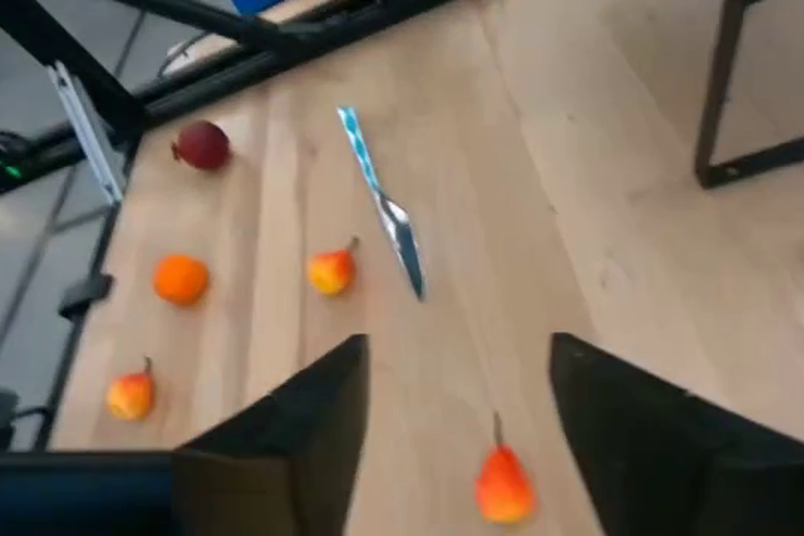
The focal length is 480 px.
vertical offset, wrist-cam image, gripper line to the small orange fruit at x=502, y=480
Reply in plain English. 11.8 cm down in the wrist view.
The small orange fruit at x=502, y=480 is on the left or the right of the end effector? Reply in plain English. The answer is right.
Would moving the gripper 6 cm in its pointing direction leave it still before the small orange fruit at x=502, y=480? True or false? true
